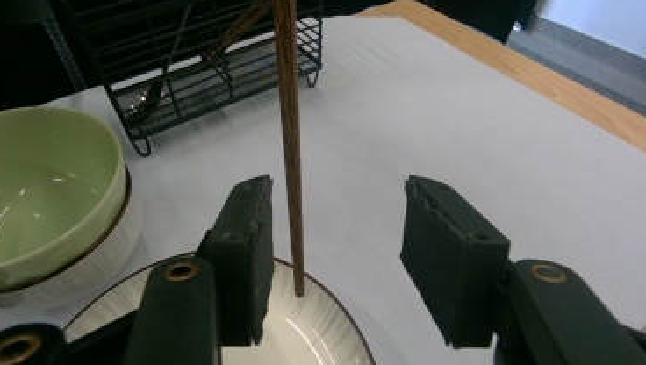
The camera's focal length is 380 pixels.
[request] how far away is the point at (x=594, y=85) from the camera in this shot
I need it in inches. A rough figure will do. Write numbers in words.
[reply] fifty-eight inches
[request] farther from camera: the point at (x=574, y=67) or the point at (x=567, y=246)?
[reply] the point at (x=574, y=67)
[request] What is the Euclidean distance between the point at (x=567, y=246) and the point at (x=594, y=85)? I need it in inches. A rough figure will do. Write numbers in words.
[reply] sixty inches
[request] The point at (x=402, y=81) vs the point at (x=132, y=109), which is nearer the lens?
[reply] the point at (x=132, y=109)
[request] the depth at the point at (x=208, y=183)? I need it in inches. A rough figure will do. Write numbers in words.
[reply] thirteen inches
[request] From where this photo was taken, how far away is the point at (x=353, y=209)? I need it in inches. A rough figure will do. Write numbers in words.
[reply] twelve inches
